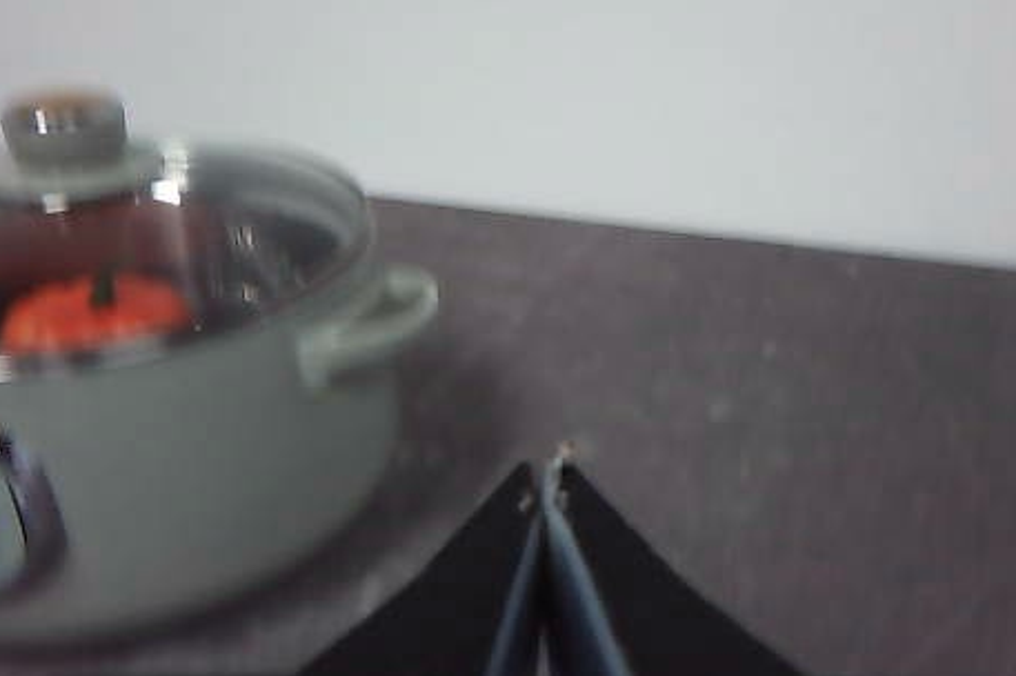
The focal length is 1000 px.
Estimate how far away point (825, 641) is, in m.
0.399
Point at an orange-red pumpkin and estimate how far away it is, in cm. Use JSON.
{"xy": [96, 314], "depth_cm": 43.3}
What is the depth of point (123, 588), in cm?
36.1
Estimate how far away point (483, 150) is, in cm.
86.3
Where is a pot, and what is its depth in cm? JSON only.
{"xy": [105, 452], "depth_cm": 34.1}
